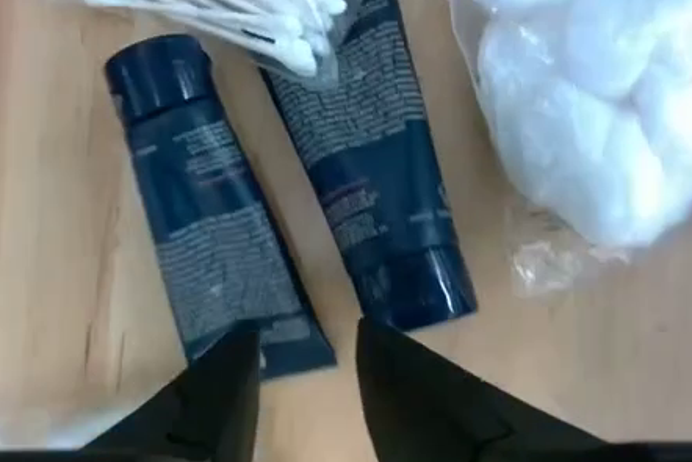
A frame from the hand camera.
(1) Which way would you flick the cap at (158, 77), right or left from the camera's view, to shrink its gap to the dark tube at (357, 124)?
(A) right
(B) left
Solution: (A)
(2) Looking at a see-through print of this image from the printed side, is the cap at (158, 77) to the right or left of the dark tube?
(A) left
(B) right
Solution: (A)
